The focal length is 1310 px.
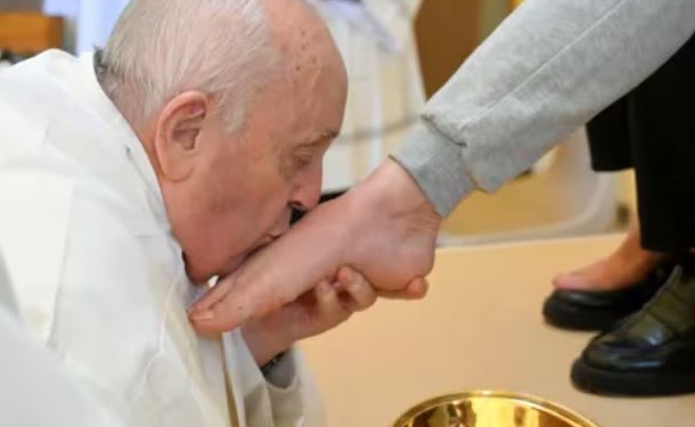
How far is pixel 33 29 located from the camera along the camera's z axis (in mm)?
2922

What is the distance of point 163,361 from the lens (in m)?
0.81

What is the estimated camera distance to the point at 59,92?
2.94 ft

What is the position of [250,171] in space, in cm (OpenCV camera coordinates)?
(-7, -3, 93)

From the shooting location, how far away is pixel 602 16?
1.09 metres

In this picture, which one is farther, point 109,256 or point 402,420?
point 402,420

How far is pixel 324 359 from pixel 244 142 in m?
0.60

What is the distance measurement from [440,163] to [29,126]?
14.2 inches

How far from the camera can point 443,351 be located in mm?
1504

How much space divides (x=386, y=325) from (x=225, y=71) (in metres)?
0.74

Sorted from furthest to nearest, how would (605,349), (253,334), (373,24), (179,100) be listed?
(373,24) > (605,349) > (253,334) > (179,100)

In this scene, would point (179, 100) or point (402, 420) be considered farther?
point (402, 420)

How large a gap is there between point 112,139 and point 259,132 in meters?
0.10

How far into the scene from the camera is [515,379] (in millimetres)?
1402

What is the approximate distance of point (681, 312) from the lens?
1349 mm

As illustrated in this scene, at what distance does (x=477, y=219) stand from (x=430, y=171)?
1478mm

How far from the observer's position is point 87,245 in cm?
80

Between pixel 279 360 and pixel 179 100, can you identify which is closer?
pixel 179 100

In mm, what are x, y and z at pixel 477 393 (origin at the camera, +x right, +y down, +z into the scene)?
(116, 160, 1170)

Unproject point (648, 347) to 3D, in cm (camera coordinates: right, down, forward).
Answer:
(31, 14, 134)

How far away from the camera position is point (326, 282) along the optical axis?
1035 millimetres

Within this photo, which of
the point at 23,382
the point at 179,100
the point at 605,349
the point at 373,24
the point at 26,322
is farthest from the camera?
the point at 373,24

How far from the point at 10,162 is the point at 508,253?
115 centimetres
